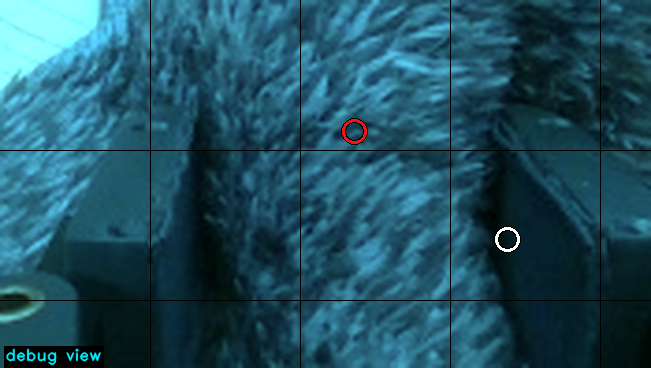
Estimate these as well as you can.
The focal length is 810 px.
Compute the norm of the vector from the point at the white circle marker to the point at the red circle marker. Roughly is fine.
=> I get 19 millimeters.
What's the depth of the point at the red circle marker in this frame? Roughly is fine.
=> It's roughly 83 millimeters from the lens.
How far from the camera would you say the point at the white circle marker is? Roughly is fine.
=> Approximately 84 millimeters.
